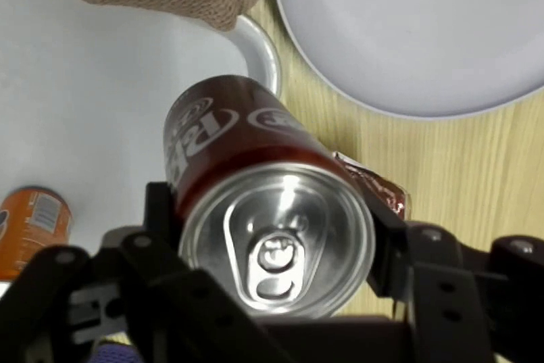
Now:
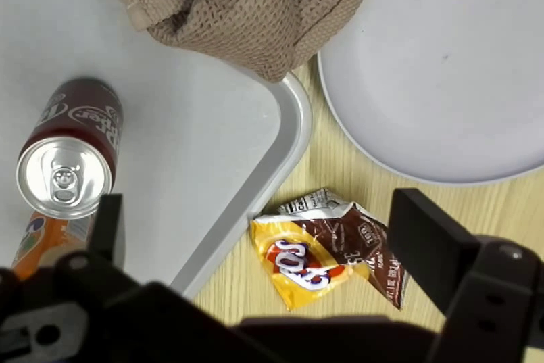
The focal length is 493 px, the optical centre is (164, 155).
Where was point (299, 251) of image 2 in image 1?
hidden
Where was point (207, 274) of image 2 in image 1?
hidden
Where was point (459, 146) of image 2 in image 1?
[452, 74]
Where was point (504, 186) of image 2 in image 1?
[508, 112]
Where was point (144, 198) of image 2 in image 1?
[114, 176]
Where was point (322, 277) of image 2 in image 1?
hidden
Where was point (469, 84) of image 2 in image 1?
[454, 2]
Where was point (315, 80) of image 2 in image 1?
[279, 21]
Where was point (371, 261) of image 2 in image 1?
hidden
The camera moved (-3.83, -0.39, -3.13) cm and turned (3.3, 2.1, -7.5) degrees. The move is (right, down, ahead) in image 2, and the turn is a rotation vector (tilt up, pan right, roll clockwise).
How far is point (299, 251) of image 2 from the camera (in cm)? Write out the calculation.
Match in image 1: hidden, so can't triangulate
Estimated depth ≈ 40.5 cm
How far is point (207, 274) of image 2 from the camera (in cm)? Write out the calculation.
Match in image 1: hidden, so can't triangulate
Estimated depth ≈ 42.7 cm
